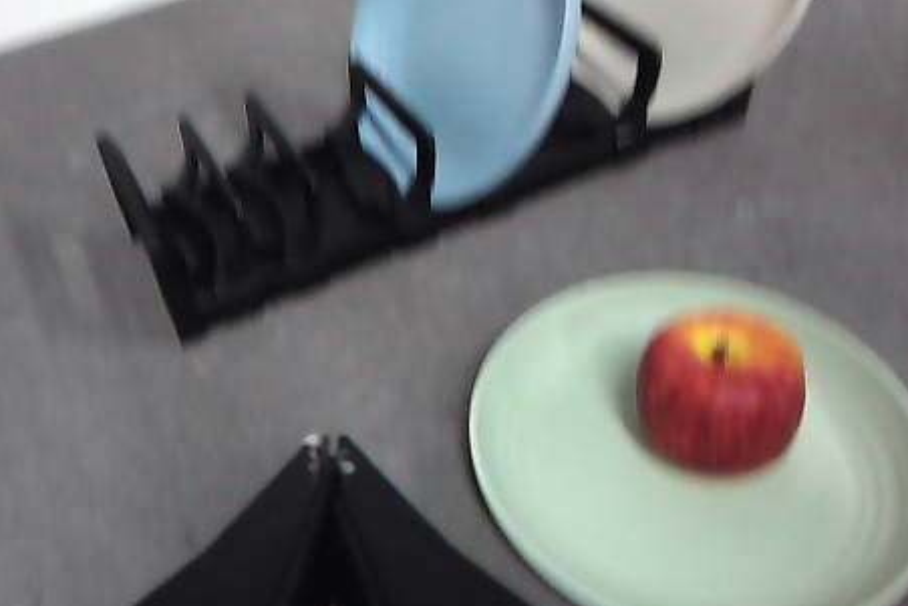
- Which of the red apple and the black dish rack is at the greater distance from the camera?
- Probably the black dish rack.
